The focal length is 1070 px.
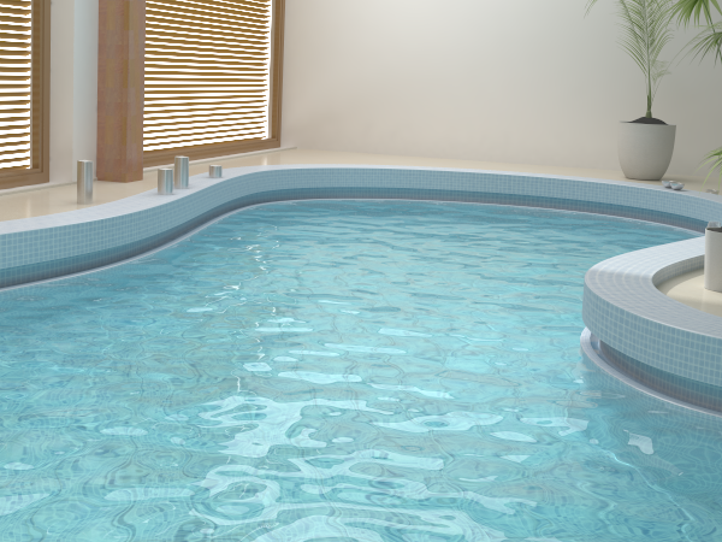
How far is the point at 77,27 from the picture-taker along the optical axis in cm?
910

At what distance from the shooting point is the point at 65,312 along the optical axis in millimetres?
5815

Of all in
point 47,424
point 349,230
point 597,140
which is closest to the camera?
point 47,424

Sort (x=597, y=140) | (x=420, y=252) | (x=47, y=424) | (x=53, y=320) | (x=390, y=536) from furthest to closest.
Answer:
(x=597, y=140) > (x=420, y=252) > (x=53, y=320) > (x=47, y=424) > (x=390, y=536)

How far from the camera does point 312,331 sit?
18.3ft

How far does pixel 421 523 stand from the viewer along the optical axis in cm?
331

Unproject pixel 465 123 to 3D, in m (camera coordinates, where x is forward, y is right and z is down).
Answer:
(13.58, 1.34, -1.89)

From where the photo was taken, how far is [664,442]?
13.4ft

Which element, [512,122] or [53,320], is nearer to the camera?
[53,320]

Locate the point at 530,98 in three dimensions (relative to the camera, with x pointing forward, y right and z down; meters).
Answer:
(13.27, 2.13, -2.18)

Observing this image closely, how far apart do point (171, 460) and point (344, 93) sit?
10.7m

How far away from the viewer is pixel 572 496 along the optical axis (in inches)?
140

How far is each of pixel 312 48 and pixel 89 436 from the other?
10.7m

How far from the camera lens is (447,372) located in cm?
493

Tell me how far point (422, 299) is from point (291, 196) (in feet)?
15.3

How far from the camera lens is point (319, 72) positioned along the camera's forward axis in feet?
46.1

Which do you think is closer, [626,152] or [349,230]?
[349,230]

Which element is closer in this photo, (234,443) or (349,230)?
(234,443)

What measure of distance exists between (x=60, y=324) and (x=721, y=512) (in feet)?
11.3

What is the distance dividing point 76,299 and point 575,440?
3.21 meters

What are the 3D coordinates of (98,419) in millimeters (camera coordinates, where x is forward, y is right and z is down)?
(4152, -991, 558)

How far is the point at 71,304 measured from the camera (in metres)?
6.01

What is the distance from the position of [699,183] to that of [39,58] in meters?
7.17
